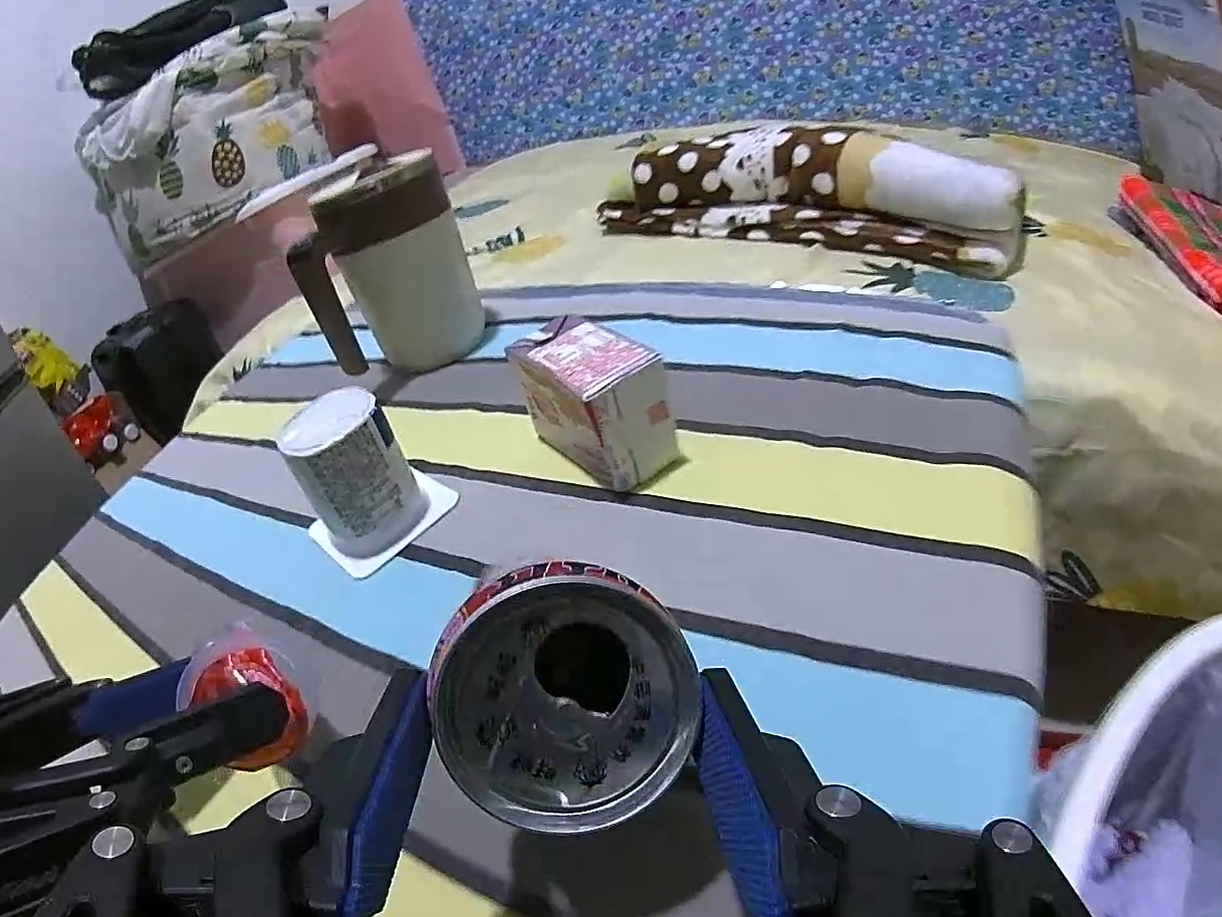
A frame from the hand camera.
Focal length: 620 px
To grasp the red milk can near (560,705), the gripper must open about 5.0 centimeters.
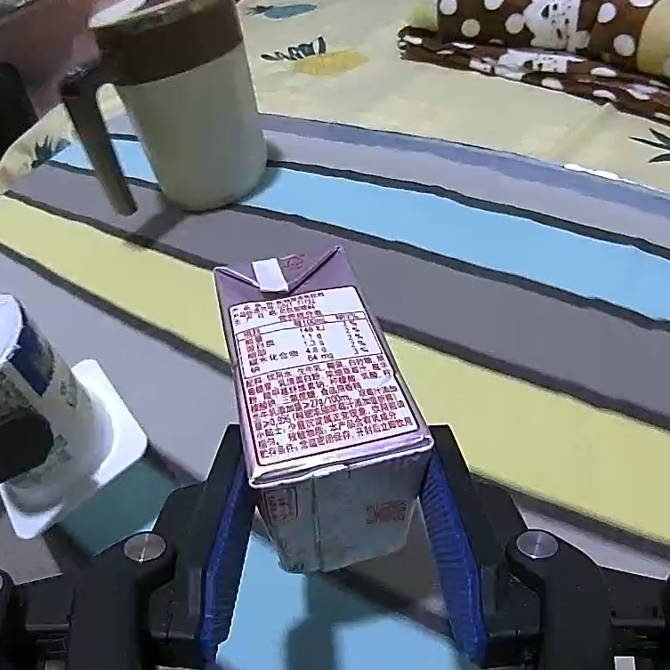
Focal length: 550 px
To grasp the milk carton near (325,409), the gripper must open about 3.6 centimeters.
